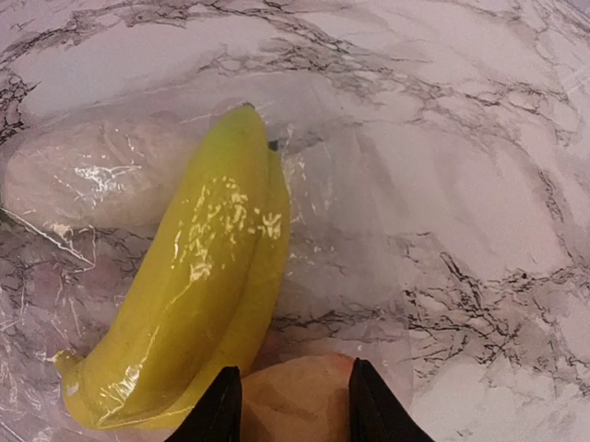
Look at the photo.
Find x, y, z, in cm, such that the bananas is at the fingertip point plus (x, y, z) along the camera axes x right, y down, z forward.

(-3.0, -2.9, -0.6)

